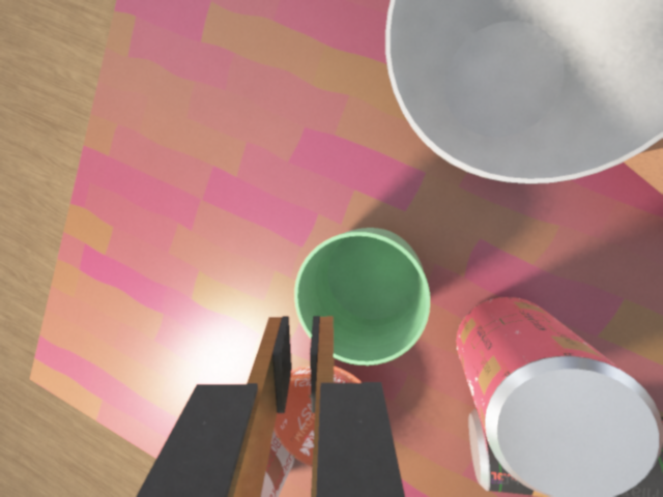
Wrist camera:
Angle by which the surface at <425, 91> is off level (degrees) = 58
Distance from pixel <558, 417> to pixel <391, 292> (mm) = 138
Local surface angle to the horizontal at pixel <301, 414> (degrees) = 57
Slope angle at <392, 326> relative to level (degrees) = 87
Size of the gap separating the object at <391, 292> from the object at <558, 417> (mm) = 37
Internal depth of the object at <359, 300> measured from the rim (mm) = 73
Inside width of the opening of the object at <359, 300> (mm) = 80
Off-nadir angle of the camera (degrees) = 15
